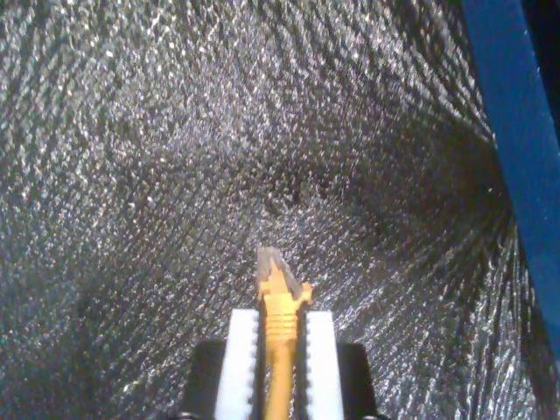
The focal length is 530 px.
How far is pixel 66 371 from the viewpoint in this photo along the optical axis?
0.341 m

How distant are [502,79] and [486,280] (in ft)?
0.550

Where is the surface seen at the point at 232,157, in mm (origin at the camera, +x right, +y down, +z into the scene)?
(-37, -35, 367)

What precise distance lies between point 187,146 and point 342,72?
0.123 m

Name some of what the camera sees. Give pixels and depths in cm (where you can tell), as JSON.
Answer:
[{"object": "black mat", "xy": [176, 175], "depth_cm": 36.0}, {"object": "clear plug", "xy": [269, 267]}]

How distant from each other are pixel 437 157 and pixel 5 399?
1.085ft

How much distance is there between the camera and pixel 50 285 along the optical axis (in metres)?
0.343

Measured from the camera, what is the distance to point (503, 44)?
43.9 centimetres

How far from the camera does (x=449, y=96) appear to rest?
0.395m

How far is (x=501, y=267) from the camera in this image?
38.9 cm

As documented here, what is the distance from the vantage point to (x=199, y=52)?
1.207 feet

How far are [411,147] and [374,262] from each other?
0.089 metres

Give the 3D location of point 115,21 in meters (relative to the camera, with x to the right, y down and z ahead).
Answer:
(-0.115, -0.125, 0.359)

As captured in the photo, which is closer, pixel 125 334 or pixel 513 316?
pixel 125 334

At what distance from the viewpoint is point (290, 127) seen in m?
0.375

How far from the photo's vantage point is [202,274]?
1.171 ft
